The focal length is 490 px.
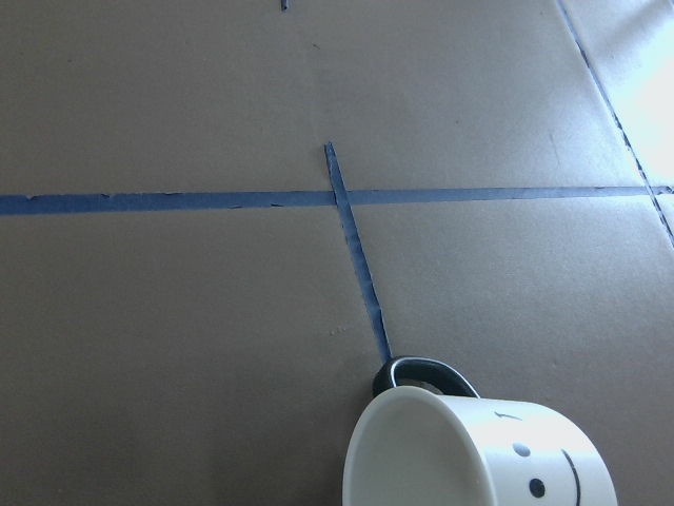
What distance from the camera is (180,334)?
0.760 feet

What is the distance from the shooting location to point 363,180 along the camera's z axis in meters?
0.324

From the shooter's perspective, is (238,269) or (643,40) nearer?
(238,269)

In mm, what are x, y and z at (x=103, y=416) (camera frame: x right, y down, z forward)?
(-98, 68, 204)

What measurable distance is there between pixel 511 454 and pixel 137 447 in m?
0.152

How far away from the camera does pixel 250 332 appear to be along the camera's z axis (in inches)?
9.77

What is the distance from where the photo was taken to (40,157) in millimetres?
229

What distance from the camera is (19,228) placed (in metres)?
0.214

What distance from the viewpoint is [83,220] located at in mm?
228

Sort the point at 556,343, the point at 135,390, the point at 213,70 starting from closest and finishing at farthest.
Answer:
the point at 135,390 < the point at 213,70 < the point at 556,343

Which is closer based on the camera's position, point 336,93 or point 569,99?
point 336,93

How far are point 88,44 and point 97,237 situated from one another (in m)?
0.111

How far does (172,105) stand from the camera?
10.75 inches

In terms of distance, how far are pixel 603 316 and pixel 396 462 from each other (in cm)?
26.9

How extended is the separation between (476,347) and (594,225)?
8.19 inches

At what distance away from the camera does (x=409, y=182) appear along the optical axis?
34.4cm

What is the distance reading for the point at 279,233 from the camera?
0.278 m

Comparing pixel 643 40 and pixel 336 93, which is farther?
pixel 643 40

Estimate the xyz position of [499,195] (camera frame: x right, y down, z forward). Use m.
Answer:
(0.130, -0.048, 0.390)

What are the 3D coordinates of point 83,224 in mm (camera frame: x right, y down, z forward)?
(-118, -14, 228)

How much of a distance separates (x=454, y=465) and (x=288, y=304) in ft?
0.382

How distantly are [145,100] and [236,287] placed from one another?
0.114m

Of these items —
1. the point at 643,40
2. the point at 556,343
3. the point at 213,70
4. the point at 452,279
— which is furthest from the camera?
the point at 643,40
